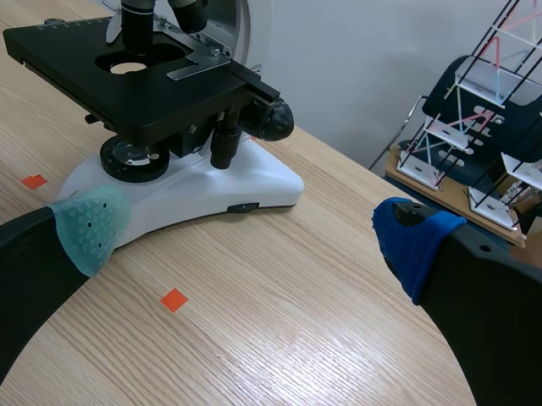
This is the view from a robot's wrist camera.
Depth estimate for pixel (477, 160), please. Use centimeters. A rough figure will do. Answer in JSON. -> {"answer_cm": 125}
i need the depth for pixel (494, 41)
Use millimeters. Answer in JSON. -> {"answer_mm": 921}
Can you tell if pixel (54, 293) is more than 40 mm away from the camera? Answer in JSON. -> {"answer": true}
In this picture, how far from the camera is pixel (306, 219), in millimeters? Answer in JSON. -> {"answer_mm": 461}
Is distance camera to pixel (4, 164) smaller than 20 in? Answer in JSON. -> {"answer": true}
